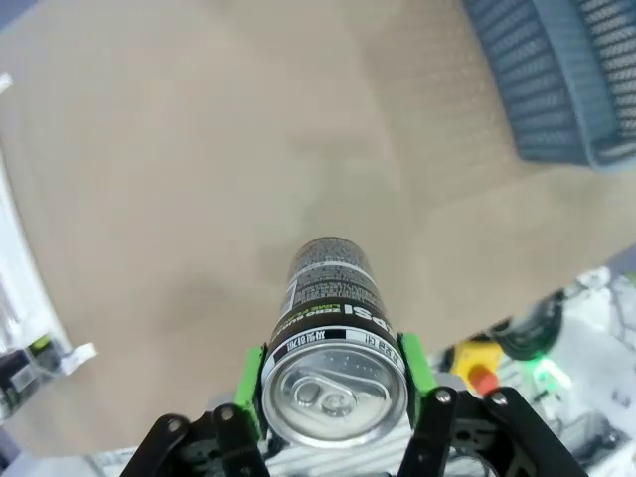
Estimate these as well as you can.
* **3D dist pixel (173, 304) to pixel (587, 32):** 642mm
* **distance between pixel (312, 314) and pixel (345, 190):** 238mm
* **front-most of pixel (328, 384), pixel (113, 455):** Pixel (328, 384)
